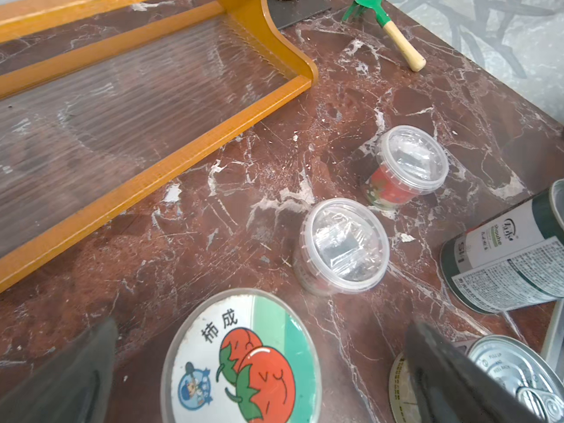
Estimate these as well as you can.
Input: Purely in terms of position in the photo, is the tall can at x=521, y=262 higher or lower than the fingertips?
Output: Higher
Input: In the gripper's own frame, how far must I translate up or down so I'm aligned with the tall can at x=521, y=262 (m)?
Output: Down by 0.08 meters
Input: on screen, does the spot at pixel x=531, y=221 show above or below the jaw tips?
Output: Above
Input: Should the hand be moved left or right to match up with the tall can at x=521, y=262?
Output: Right
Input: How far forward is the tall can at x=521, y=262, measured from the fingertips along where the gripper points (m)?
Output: 0.11 meters
